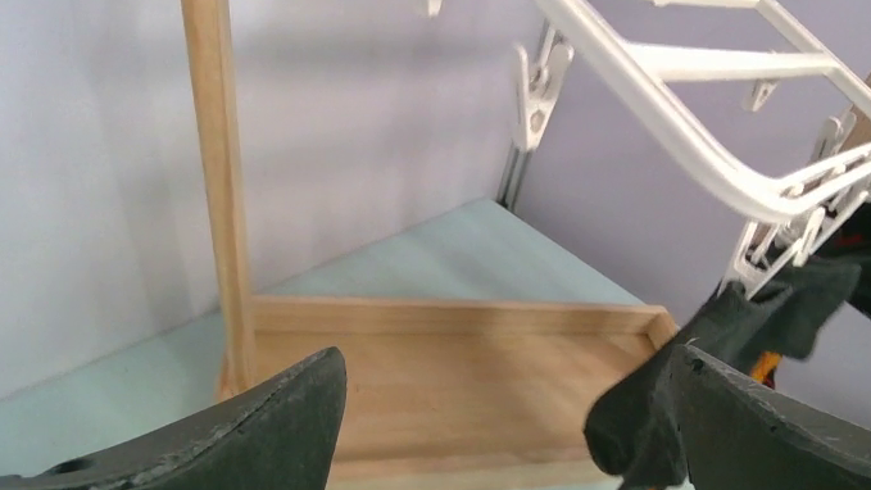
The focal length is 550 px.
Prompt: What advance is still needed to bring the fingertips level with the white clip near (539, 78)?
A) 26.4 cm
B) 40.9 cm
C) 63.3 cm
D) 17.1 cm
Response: D

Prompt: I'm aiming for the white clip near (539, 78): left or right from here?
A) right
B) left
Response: A

